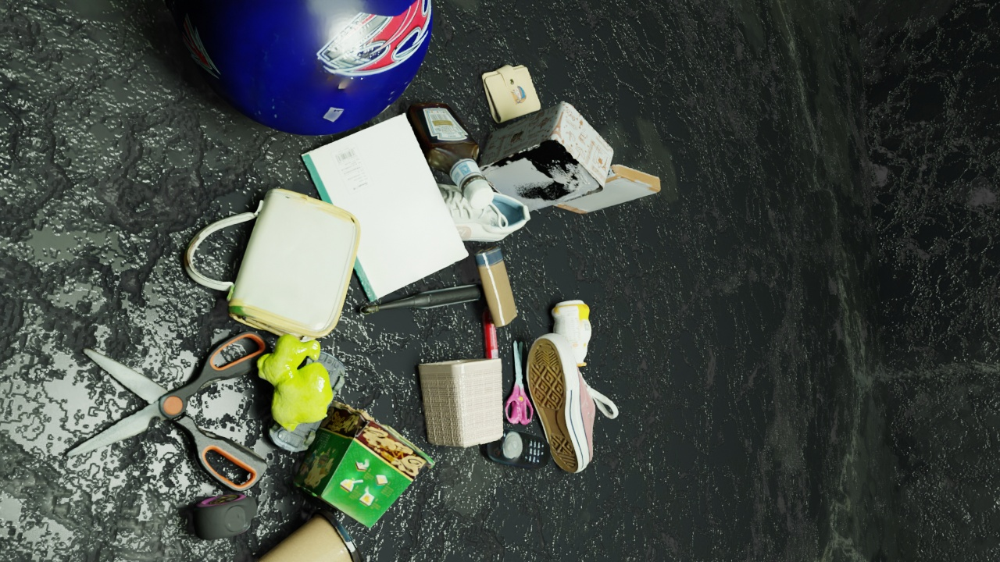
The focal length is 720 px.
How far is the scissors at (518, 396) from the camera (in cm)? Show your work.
Opposite edges: (519, 341), (519, 425)
Real size across the line of sight ≈ 13.1 cm
Size in pixels = 425 - 341 = 84 px
Distance = focal length × real size / size in pixels = 720 × 13.1 / 84 = 112.3 cm
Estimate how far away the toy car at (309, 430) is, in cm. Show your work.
Opposite edges: (341, 361), (281, 449)
Real size across the line of sight ≈ 12.4 cm
Size in pixels = √((341 - 281)² + (449 - 361)²) = 107 px
Distance = focal length × real size / size in pixels = 720 × 12.4 / 107 = 83.4 cm
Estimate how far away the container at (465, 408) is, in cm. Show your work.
Opposite edges: (461, 359), (461, 447)
Real size across the line of sight ≈ 12.1 cm
Size in pixels = 447 - 359 = 88 px
Distance = focal length × real size / size in pixels = 720 × 12.1 / 88 = 99.0 cm
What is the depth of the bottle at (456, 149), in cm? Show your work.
Opposite edges: (415, 103), (490, 204)
Real size across the line of sight ≈ 17.3 cm
Size in pixels = √((490 - 415)² + (204 - 103)²) = 126 px
Distance = focal length × real size / size in pixels = 720 × 17.3 / 126 = 98.9 cm
